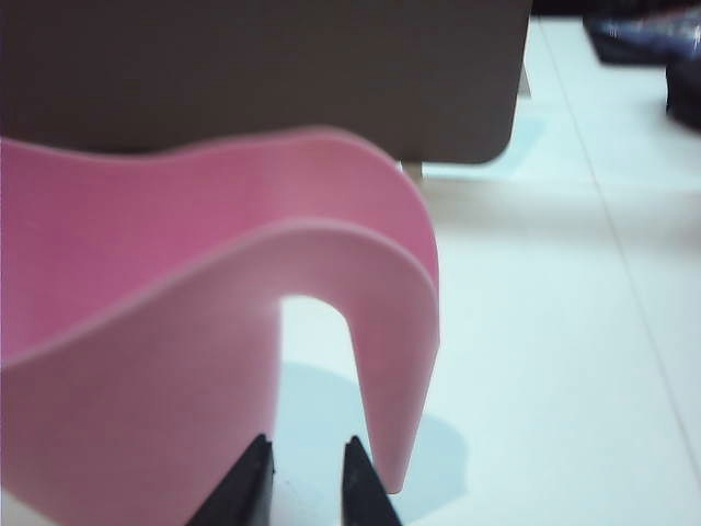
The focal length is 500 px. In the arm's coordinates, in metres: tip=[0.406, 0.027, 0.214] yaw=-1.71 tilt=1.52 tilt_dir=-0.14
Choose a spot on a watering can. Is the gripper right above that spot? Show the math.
Watering can: pixel (209, 329)
Where the gripper would land: below the image
Offset right in the image ≈ -0.032 m
Offset up in the image ≈ 0.043 m
Image right, in the arm's axes = (cos(yaw), sin(yaw)) = (cos(-1.71), sin(-1.71)) = (-0.139, -0.990)
Image up, in the arm's axes = (-sin(yaw), cos(yaw)) = (0.990, -0.139)
Move = offset right × image right + offset up × image up = -0.032 × (-0.139, -0.990) + 0.043 × (0.990, -0.139) = (0.047, 0.026) m
Goal = tip + move = (0.406, 0.027) + (0.047, 0.026) = (0.453, 0.053) m
Length of the move = √(0.047² + 0.026²) = 0.054 m
Lined up (within 0.02 m)? 0.054 ≥ 0.02, so no
